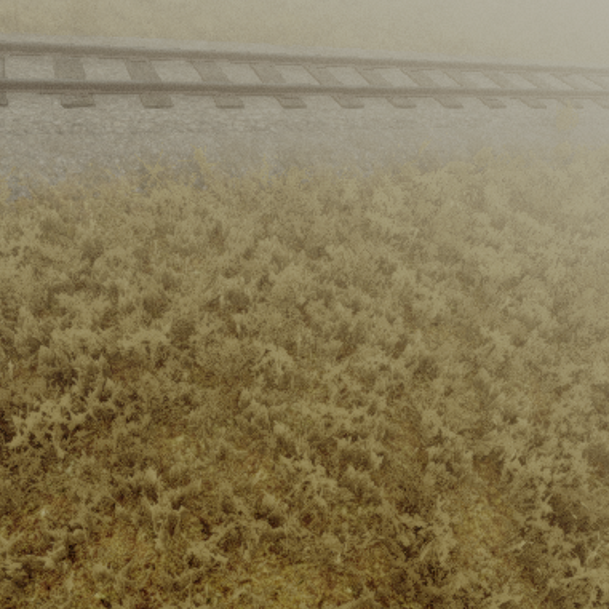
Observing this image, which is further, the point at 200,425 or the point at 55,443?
the point at 200,425

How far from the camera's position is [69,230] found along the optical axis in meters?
7.41

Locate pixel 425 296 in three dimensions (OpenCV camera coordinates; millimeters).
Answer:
(1672, -84, 6917)

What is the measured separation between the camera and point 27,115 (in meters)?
8.30

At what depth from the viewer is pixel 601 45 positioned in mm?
18114

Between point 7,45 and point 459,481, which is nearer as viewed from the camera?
point 459,481

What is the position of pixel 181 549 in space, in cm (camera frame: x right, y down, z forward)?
(-107, 216, 438)

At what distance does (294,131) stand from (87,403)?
20.5 feet

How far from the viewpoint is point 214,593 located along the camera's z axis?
414cm

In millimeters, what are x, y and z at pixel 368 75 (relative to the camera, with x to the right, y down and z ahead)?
(1455, -4965, 11765)

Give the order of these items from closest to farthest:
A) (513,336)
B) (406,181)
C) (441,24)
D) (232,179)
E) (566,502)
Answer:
1. (566,502)
2. (513,336)
3. (232,179)
4. (406,181)
5. (441,24)

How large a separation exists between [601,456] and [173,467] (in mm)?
4749

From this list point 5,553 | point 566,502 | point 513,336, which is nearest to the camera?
point 5,553

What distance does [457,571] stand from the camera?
4.33 m

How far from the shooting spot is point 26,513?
448cm

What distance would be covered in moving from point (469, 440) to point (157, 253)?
4855mm

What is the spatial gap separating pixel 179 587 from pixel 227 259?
160 inches

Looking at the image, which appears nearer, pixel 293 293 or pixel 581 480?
pixel 581 480

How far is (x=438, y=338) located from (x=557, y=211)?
4.24 meters

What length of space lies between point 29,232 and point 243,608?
16.1 ft

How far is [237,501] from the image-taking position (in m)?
4.29

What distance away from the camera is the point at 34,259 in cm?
650

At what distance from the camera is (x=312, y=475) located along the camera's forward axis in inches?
176
